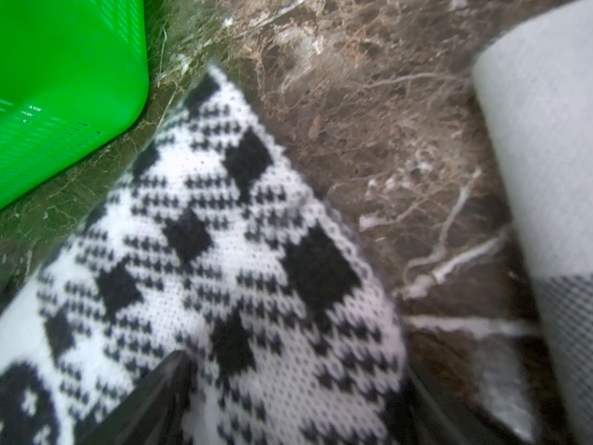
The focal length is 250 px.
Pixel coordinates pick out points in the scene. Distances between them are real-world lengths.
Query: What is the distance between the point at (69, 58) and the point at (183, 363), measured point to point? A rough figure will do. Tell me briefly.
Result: 16 cm or so.
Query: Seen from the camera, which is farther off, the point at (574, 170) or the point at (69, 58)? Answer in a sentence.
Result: The point at (69, 58) lies farther out.
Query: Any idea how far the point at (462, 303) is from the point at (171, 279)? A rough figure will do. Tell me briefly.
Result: Best guess: 12 cm.
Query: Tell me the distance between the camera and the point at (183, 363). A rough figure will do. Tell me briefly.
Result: 9 cm.
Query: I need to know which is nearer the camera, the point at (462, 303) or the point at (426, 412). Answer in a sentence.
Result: The point at (426, 412) is nearer the lens.
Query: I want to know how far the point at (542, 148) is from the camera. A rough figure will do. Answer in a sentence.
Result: That's 8 cm.
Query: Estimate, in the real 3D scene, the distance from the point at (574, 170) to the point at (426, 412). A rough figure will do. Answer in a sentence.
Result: That's roughly 8 cm.
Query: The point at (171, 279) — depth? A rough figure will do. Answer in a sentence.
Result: I'd estimate 11 cm.
